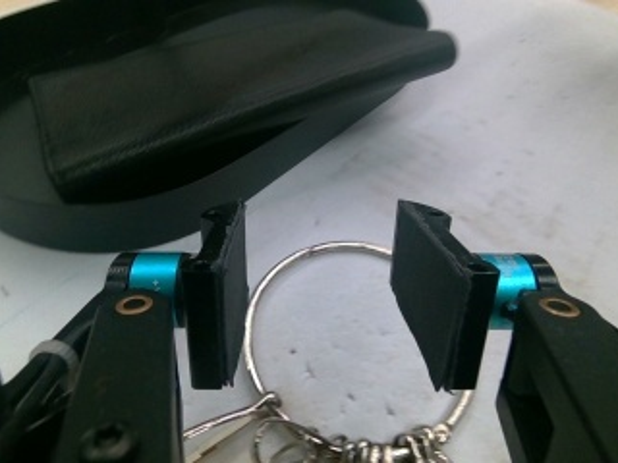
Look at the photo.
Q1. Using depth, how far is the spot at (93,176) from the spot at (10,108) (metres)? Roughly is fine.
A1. ~0.11 metres

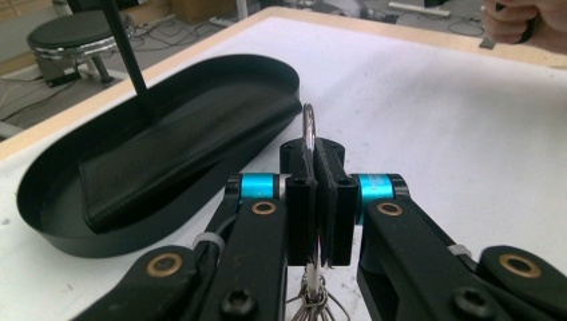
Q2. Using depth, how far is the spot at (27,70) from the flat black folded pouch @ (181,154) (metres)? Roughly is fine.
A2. ~2.42 metres

